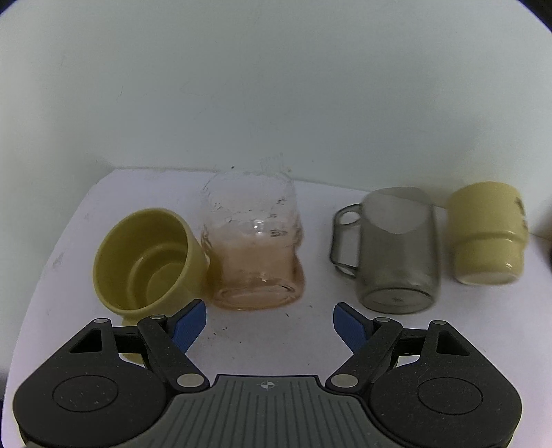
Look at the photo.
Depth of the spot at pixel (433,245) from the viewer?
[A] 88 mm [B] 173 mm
B
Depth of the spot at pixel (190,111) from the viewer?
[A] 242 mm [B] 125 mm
A
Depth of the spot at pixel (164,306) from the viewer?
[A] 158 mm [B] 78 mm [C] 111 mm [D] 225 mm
A
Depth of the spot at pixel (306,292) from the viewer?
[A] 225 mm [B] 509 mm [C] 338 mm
A
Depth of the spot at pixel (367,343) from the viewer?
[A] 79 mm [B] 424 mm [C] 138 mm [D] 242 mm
A
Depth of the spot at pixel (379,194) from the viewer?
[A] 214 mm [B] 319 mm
A
